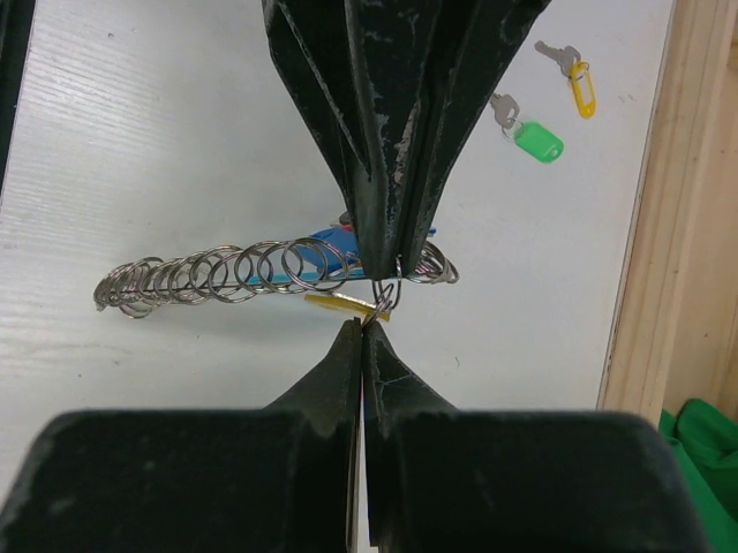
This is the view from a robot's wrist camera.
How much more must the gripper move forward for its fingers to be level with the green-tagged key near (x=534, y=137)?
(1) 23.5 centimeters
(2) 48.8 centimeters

1

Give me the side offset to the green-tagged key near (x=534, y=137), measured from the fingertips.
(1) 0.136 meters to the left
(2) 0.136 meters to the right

2

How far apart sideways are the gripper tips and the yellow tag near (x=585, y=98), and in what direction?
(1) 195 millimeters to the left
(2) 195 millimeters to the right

2

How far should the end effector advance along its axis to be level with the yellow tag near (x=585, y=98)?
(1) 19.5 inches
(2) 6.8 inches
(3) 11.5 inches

3

